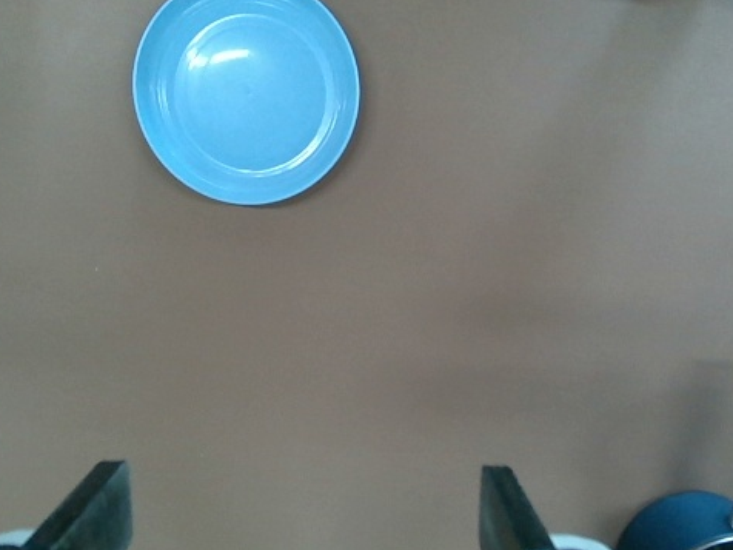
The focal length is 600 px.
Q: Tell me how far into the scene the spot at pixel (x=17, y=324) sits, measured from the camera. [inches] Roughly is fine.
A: 23 in.
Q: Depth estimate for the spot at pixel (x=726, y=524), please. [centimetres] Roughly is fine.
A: 59 cm.
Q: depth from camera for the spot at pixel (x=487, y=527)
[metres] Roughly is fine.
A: 0.14 m.
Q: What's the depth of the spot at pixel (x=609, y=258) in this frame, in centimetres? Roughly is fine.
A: 59 cm.
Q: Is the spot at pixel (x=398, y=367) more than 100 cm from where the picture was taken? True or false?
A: False.
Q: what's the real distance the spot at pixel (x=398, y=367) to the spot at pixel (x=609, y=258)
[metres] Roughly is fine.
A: 0.23 m.
